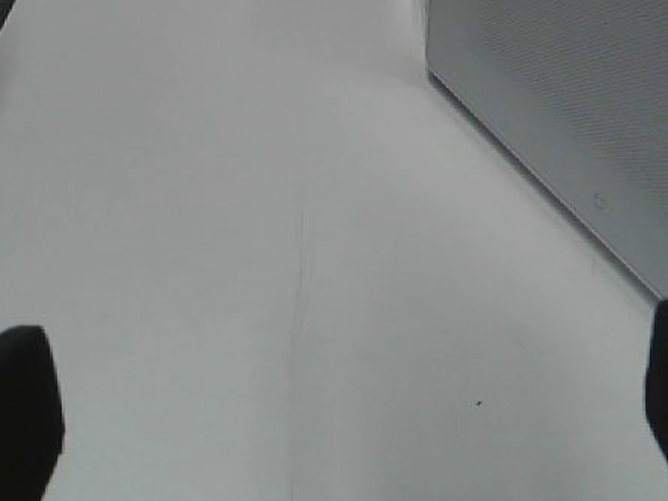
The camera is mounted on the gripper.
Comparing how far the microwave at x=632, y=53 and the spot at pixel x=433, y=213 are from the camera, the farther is the spot at pixel x=433, y=213.
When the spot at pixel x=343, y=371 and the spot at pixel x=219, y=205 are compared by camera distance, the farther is the spot at pixel x=219, y=205.
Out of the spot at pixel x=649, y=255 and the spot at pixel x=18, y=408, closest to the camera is the spot at pixel x=18, y=408.
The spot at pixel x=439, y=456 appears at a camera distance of 14.7 inches.
